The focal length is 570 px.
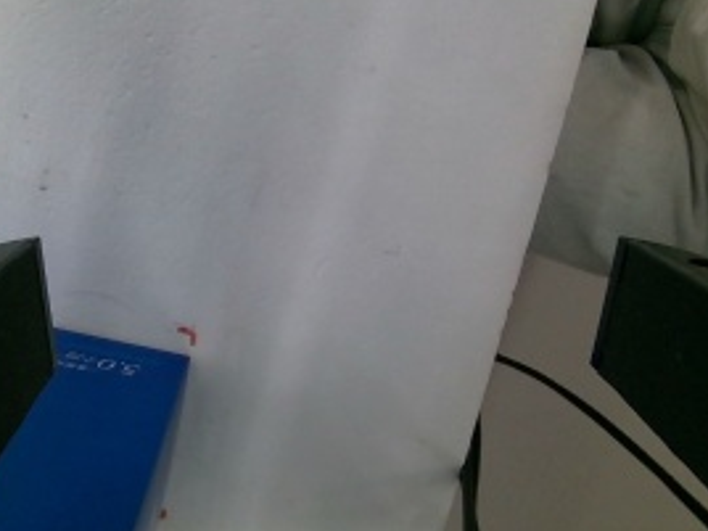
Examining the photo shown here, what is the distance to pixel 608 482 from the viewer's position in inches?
34.18

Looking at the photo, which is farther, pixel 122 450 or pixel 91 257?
pixel 91 257

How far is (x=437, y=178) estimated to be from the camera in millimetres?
265

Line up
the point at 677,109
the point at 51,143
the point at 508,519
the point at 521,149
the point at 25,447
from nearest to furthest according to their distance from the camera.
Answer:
the point at 25,447 < the point at 51,143 < the point at 521,149 < the point at 677,109 < the point at 508,519

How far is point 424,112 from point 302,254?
0.08 metres

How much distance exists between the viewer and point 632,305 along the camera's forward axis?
0.325 ft

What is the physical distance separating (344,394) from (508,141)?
0.456ft

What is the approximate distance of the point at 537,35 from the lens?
259mm

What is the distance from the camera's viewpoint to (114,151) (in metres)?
0.24

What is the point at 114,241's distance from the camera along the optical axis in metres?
0.25

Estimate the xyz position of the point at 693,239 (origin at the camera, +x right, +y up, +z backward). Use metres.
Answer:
(0.215, 0.018, -0.401)

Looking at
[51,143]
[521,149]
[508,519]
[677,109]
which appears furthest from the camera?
[508,519]

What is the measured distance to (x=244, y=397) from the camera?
0.27m

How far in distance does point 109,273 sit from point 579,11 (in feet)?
0.78

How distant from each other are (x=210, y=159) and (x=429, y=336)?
0.13 m

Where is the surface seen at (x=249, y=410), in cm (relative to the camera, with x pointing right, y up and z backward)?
(-5.1, -7.0, -27.2)

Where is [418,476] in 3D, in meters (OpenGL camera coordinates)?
(0.030, -0.104, -0.293)

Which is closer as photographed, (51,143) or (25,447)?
(25,447)

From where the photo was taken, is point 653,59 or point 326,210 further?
point 653,59

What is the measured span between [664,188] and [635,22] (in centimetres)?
12.8

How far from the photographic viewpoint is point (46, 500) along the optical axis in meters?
0.15

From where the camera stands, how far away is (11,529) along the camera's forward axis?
14.0cm
